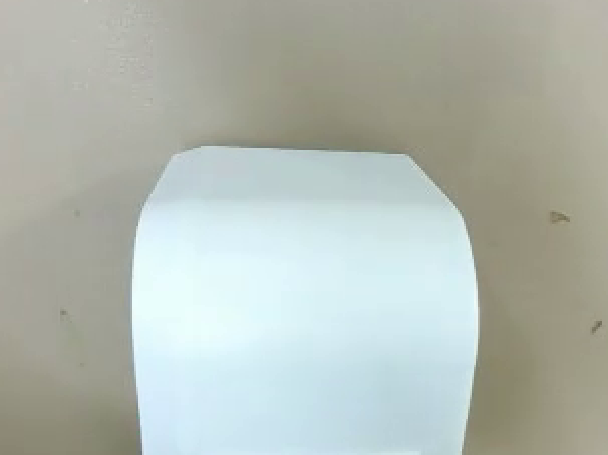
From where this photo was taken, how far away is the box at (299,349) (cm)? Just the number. 8.7
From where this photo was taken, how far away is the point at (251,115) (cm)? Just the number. 15.0
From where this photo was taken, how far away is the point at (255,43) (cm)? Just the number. 14.6
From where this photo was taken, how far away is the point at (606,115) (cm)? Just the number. 15.1
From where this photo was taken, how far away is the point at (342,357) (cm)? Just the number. 8.8
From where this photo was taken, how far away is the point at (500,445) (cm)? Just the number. 17.5
